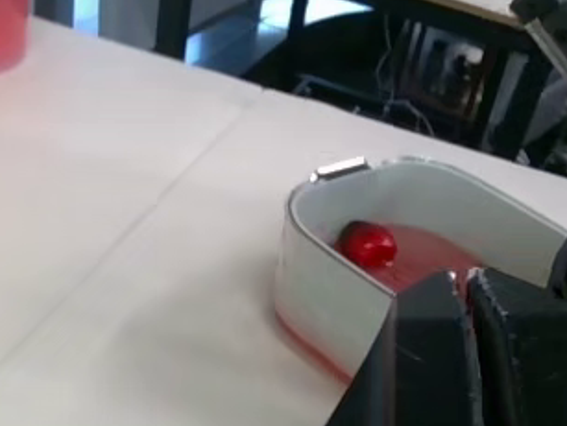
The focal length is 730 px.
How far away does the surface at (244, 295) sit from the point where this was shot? Approx. 41.7cm
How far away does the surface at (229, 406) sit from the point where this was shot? Approx. 34.5cm
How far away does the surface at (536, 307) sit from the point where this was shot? Approx. 7.3cm
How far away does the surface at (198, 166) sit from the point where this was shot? Approx. 54.5cm
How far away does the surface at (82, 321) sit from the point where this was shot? Approx. 38.1cm
